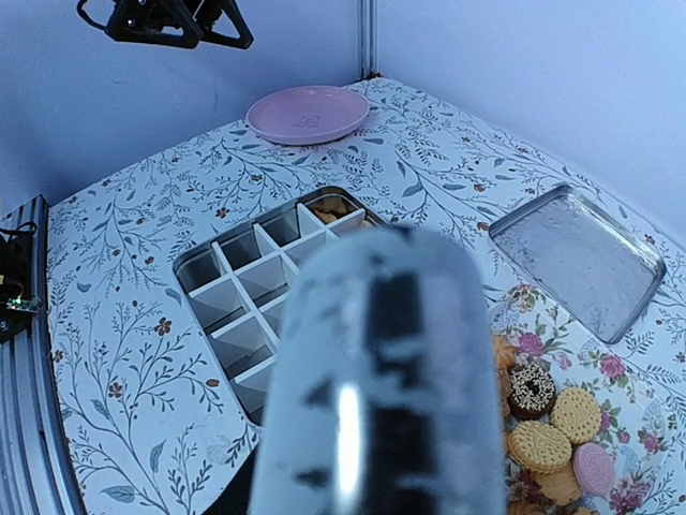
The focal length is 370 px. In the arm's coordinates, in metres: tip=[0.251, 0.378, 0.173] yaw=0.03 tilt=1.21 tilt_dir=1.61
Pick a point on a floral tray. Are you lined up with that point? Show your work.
Floral tray: pixel (637, 428)
Where the gripper would land if lowered straight down: (354, 499)
Offset right in the image ≈ 0.243 m
Offset up in the image ≈ 0.015 m
Image right, in the arm's axes = (cos(yaw), sin(yaw)) = (cos(0.03), sin(0.03)) = (1.000, 0.030)
Image up, in the arm's axes = (-sin(yaw), cos(yaw)) = (-0.030, 1.000)
Move = offset right × image right + offset up × image up = 0.243 × (1.000, 0.030) + 0.015 × (-0.030, 1.000) = (0.243, 0.022) m
New position = tip + move = (0.251, 0.378) + (0.243, 0.022) = (0.494, 0.400) m
Length of the move = √(0.243² + 0.022²) = 0.244 m
Lined up (within 0.02 m)? 0.244 ≥ 0.02, so no
